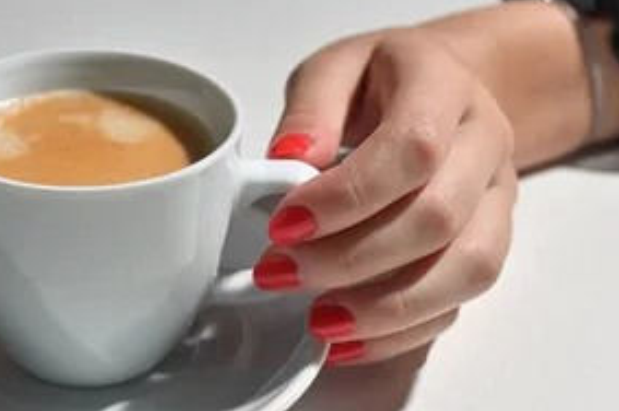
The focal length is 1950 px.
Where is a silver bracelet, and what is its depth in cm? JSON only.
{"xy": [589, 62], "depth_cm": 67.0}
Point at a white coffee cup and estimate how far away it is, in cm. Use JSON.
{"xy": [92, 239], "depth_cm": 48.8}
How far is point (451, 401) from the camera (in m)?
0.54
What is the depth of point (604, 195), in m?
0.64
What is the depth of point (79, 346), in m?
0.51
